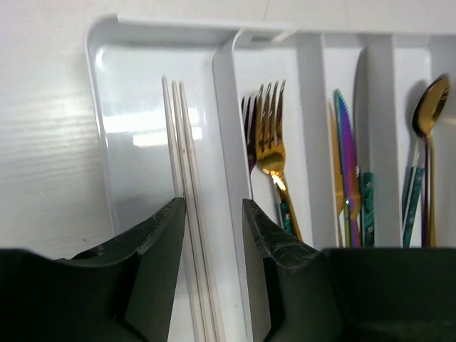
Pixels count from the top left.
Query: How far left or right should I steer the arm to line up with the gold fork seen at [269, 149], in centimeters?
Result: right by 4.3 cm
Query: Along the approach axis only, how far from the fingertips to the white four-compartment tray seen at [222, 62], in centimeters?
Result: roughly 10.5 cm
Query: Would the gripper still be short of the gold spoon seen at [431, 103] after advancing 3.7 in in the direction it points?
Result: yes
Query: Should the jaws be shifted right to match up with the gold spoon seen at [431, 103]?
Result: yes
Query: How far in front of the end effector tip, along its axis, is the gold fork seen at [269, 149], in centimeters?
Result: roughly 7.8 cm
